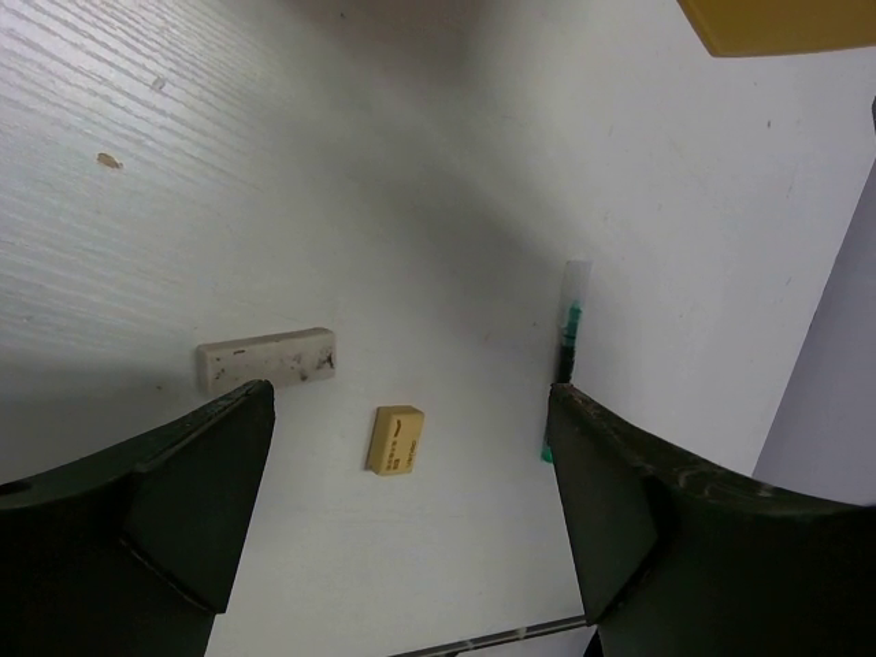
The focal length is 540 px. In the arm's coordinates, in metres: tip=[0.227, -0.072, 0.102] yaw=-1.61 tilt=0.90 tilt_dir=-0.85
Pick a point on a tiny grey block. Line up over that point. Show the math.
Tiny grey block: pixel (303, 356)
Where the gripper would land: (260, 323)
Gap right in the image ≈ 0.012 m
Gap up in the image ≈ -0.015 m
Image right, in the arm's axes = (cos(yaw), sin(yaw)) = (cos(-1.61), sin(-1.61)) = (-0.039, -0.999)
Image up, in the arm's axes = (-sin(yaw), cos(yaw)) = (0.999, -0.039)
Move = gap right × image right + gap up × image up = 0.012 × (-0.039, -0.999) + (-0.015) × (0.999, -0.039) = (-0.015, -0.011) m
Goal = tip + move = (0.227, -0.072) + (-0.015, -0.011) = (0.212, -0.083) m
Length of the move = √((-0.015)² + (-0.011)²) = 0.019 m
Lined up already (within 0.02 m)? 0.019 < 0.02, so yes
